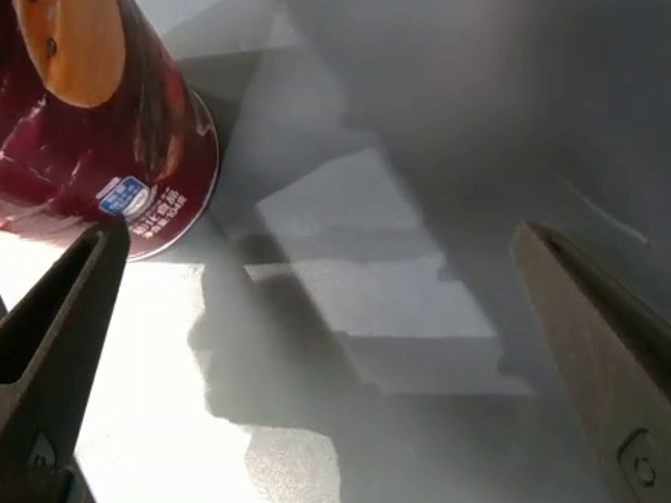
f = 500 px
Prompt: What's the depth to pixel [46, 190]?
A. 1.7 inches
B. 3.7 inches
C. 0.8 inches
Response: B

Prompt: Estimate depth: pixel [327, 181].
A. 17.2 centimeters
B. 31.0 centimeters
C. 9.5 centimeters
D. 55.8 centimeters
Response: A

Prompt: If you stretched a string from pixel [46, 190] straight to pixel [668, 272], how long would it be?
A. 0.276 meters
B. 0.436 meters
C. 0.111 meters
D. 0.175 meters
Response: D

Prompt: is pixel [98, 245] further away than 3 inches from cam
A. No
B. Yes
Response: B

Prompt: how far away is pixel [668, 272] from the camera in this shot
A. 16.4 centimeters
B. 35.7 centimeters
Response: A

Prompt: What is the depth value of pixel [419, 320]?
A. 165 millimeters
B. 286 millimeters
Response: A

